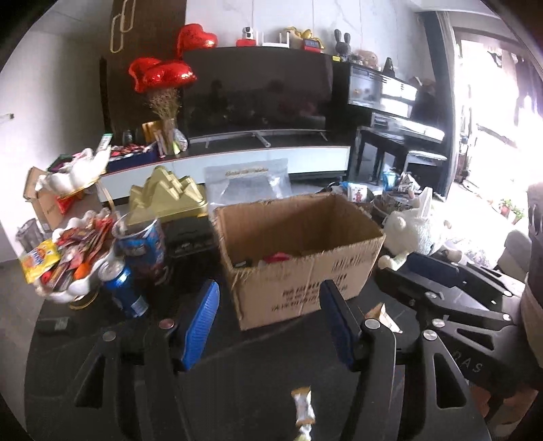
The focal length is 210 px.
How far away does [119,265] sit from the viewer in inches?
10.97

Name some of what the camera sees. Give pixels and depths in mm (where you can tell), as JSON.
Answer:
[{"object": "gold-wrapped snack", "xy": [303, 405], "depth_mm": 206}, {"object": "open cardboard box", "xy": [299, 258]}, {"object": "dark tabletop", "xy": [238, 373], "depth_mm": 257}]

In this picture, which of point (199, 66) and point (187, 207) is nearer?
point (187, 207)

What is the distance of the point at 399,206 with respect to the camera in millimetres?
547

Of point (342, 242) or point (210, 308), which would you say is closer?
point (210, 308)

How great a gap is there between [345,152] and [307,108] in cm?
48.5

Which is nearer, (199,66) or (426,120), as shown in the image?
(199,66)

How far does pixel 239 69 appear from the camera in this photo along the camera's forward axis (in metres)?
1.17

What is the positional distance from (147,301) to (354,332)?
0.39 metres

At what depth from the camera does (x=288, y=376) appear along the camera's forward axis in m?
0.26

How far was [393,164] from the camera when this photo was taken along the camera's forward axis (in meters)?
1.55

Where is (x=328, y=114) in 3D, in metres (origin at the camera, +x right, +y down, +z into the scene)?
(0.513, -1.007, 1.552)

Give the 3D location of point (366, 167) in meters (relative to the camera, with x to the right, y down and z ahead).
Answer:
(1.030, -0.675, 1.974)

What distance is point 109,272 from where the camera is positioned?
26.4cm

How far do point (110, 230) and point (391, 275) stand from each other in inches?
17.49

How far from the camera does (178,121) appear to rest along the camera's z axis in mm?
1293

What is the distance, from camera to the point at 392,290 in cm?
12.7

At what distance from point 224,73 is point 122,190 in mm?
1101
